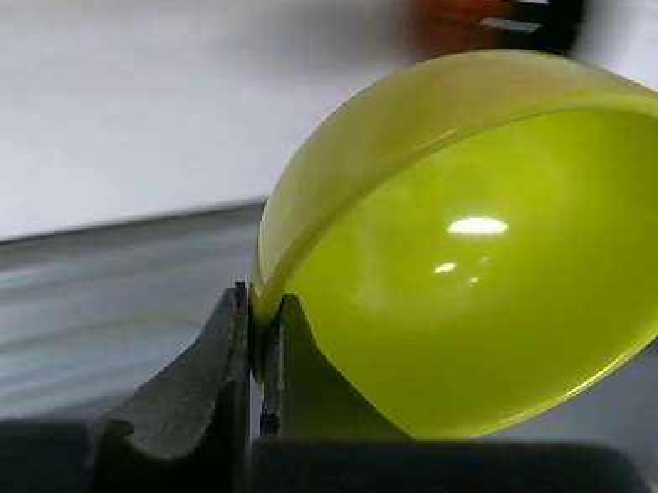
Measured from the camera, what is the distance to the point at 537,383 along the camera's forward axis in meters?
0.18

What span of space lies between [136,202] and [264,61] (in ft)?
0.28

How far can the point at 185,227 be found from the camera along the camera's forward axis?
0.32m

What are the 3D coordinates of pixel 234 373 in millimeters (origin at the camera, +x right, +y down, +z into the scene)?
(-14, 18, 96)

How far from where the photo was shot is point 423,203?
0.595 feet

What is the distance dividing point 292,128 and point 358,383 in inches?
6.62

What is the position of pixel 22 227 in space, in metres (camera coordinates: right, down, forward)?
(-0.132, -0.008, 0.276)

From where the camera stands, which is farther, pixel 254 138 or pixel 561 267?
pixel 254 138

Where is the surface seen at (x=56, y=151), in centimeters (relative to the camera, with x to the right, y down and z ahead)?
(-11.3, -3.9, 26.5)

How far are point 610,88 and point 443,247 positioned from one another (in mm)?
81

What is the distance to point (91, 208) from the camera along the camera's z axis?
0.29 meters

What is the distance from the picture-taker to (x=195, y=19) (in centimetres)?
26.2

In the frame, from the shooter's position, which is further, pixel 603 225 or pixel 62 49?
pixel 62 49

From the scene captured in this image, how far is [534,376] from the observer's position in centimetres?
18.6

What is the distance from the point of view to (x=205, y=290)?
343mm

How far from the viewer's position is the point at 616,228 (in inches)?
6.79

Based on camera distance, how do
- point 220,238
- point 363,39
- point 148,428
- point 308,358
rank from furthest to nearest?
point 220,238 > point 363,39 > point 308,358 > point 148,428

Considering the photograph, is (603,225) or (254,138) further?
(254,138)

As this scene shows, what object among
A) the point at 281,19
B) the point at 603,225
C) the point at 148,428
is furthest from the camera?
the point at 281,19

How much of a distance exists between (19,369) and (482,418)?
0.23 meters

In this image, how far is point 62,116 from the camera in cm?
25.8

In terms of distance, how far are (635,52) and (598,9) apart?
0.14m

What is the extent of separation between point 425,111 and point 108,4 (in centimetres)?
17.6
